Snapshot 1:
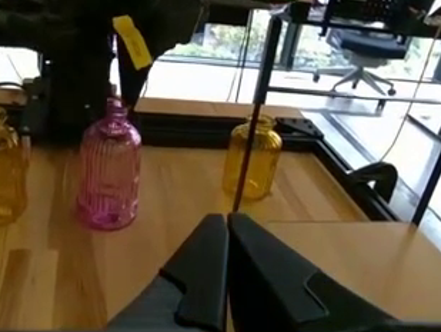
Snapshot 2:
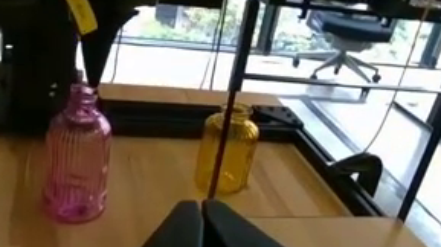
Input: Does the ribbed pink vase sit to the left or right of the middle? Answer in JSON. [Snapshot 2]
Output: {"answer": "left"}
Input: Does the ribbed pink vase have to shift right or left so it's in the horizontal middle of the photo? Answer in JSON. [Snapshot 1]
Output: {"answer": "right"}
